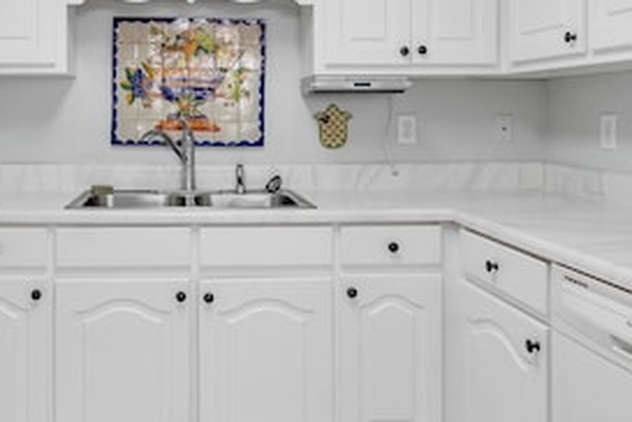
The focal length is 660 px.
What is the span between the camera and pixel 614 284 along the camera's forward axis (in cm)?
154

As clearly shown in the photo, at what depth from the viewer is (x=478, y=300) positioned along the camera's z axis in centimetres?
216

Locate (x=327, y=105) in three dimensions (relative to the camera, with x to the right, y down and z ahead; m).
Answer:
(0.03, -0.44, 2.72)

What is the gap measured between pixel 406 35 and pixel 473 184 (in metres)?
0.73

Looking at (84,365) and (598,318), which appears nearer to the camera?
(598,318)

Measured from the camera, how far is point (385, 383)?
232cm

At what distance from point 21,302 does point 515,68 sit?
1895mm

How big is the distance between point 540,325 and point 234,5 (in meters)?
1.58

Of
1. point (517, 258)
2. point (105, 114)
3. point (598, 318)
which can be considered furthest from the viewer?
point (105, 114)

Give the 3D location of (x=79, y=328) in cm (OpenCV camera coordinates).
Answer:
(-76, 37, 207)

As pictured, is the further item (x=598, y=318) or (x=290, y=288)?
(x=290, y=288)

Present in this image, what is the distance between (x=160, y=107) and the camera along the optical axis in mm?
2585

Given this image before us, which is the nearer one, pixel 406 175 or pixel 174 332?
pixel 174 332

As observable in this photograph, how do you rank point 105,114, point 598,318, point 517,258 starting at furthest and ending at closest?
point 105,114, point 517,258, point 598,318

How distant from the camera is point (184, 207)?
2.33 metres

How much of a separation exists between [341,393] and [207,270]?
595 millimetres

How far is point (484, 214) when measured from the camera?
2210 millimetres

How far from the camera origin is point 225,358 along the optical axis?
219 centimetres

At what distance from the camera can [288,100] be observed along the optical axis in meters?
2.69

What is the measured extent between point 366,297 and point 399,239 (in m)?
0.22

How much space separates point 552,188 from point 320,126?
95cm

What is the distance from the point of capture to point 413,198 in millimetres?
2576

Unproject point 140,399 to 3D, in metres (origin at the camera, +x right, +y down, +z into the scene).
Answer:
(-0.58, 0.60, 2.14)
